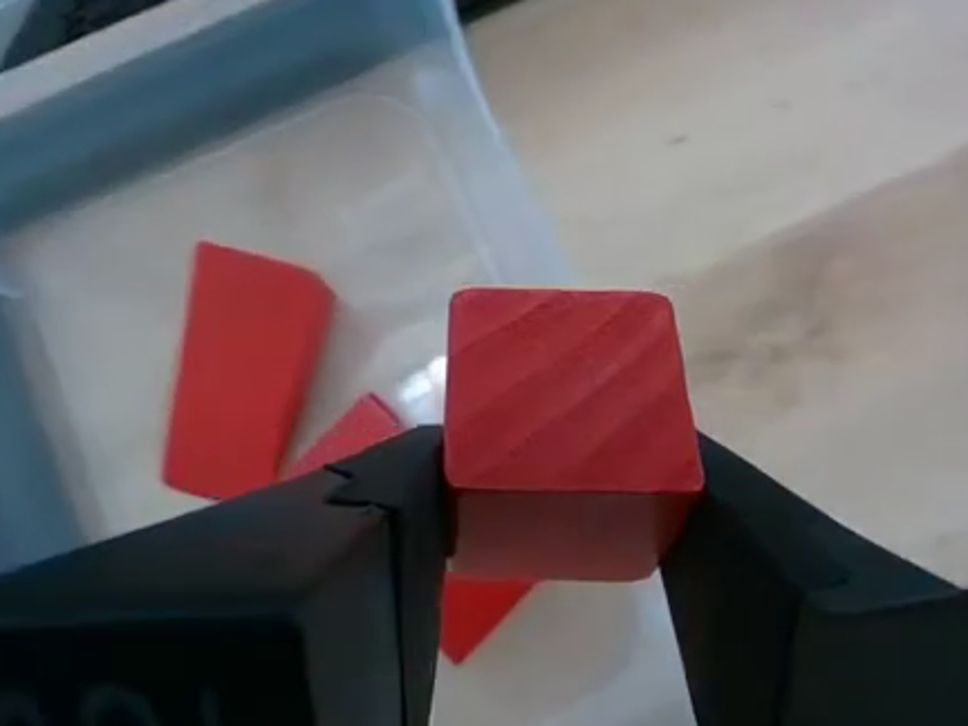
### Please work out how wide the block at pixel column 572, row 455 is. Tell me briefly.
Roughly 1 inch.

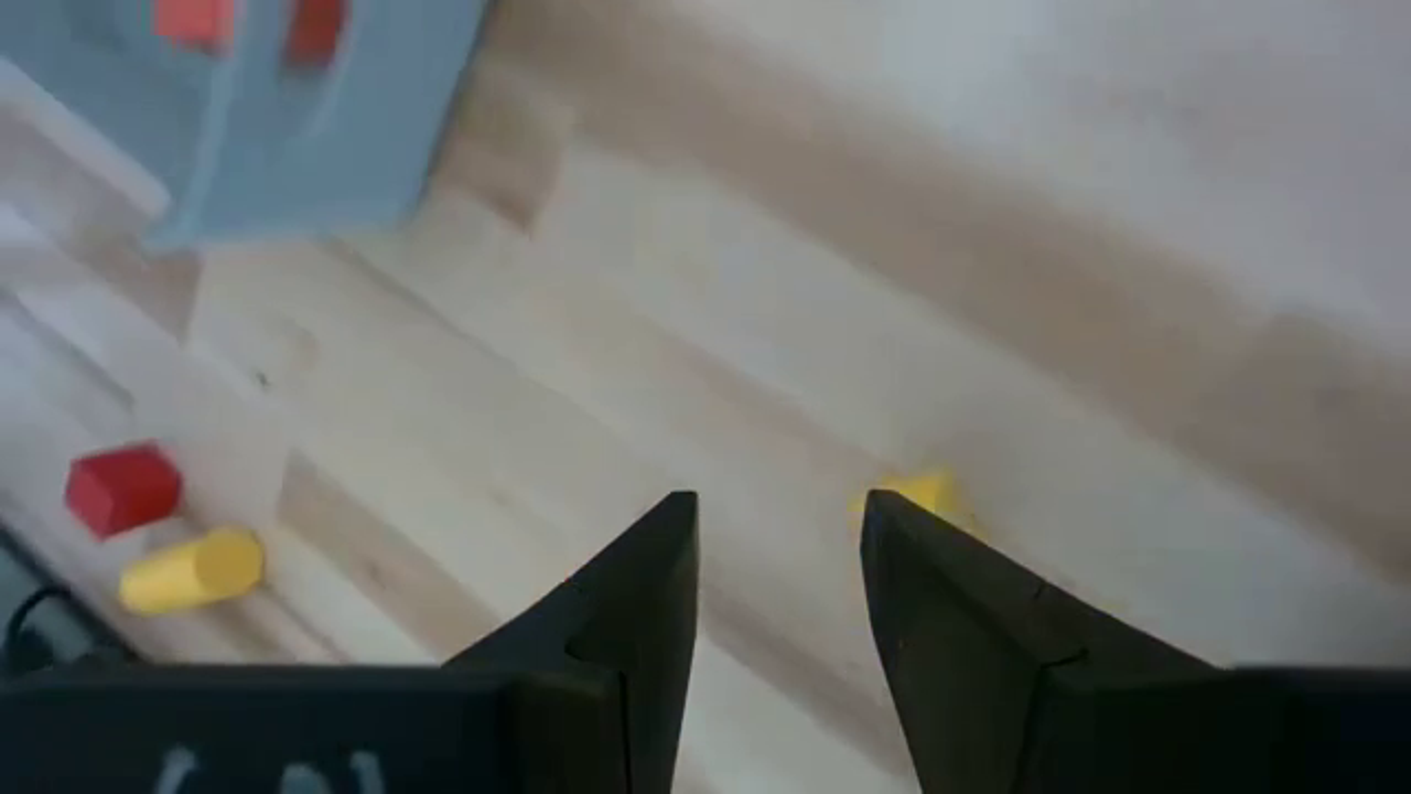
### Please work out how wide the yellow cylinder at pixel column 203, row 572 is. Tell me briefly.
Roughly 1 inch.

